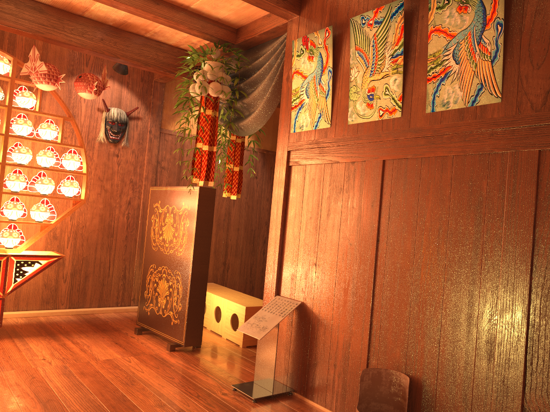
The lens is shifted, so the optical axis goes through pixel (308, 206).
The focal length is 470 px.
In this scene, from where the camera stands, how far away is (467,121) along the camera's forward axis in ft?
6.97

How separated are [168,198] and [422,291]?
93.6 inches

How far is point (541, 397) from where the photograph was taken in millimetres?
1803

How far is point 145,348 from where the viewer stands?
3.56 m

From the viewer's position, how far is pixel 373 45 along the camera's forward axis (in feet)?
8.41

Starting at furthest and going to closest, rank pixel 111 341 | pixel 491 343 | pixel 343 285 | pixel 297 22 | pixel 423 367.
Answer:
pixel 111 341
pixel 297 22
pixel 343 285
pixel 423 367
pixel 491 343

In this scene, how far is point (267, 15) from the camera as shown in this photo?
3.44 metres

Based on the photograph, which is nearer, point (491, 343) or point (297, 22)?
point (491, 343)

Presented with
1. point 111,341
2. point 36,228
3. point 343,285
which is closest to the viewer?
point 343,285

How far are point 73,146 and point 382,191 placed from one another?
277 cm

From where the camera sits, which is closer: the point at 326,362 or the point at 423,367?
the point at 423,367

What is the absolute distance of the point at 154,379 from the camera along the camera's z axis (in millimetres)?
2930

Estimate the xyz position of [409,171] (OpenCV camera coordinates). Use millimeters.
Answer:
(505, -173, 2377)

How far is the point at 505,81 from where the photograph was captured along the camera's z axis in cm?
200

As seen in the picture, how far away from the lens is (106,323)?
4231 mm

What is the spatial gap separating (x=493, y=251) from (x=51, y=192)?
354cm

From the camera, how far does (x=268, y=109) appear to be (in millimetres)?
3487

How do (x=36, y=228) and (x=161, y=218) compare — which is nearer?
(x=161, y=218)

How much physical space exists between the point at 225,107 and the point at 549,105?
263 cm

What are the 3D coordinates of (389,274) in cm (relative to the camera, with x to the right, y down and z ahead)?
(41, 35, 241)

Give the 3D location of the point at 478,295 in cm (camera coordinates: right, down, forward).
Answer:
(73, 39, 203)

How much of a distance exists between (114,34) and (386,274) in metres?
3.08

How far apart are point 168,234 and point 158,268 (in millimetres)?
309
